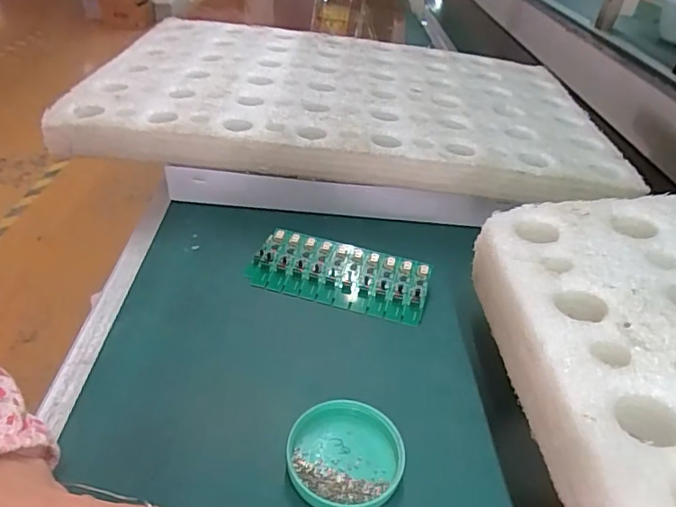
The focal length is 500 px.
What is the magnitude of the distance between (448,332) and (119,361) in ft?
0.76

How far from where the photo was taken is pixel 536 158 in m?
0.47

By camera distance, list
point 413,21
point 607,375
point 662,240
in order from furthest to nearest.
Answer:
point 413,21, point 662,240, point 607,375

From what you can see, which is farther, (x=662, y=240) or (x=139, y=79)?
(x=139, y=79)

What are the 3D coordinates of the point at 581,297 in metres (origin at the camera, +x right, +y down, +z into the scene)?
(0.128, 0.023, 0.264)

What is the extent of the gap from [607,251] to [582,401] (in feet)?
0.38

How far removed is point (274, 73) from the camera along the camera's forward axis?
587 millimetres

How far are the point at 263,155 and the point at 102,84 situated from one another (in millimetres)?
211

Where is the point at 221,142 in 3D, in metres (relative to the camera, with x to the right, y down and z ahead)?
(-0.103, -0.098, 0.449)

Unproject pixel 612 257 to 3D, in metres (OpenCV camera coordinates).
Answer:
(0.156, 0.002, 0.287)

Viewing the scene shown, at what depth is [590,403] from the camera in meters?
0.21

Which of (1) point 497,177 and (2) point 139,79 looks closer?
(1) point 497,177

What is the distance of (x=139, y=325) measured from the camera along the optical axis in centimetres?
36.4

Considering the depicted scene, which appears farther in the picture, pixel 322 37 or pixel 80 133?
pixel 322 37

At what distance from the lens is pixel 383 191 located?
470mm

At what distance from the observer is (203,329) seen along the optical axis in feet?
1.21

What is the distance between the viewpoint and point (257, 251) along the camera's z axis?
43.0cm

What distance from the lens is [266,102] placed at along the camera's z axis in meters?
0.52

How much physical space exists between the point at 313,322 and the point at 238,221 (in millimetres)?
148

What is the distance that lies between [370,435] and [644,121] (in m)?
0.62

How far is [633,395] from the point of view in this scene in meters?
0.22

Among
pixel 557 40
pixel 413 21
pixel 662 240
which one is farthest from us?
pixel 413 21

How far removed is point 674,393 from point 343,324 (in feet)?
0.72
